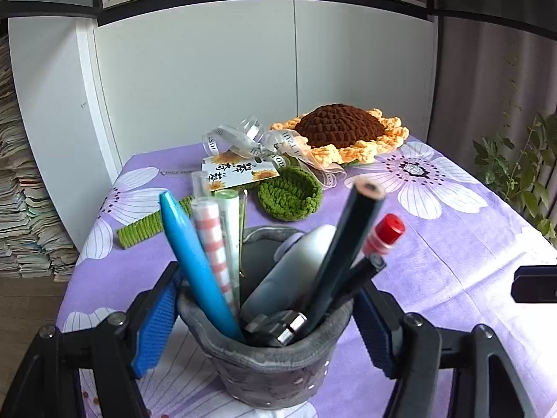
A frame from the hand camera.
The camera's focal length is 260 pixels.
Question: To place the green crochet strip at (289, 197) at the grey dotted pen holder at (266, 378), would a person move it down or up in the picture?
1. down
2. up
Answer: 1. down

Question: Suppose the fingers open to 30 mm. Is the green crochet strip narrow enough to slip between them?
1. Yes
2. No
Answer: 2. No

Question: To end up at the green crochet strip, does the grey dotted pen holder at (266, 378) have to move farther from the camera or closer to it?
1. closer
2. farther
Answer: 2. farther

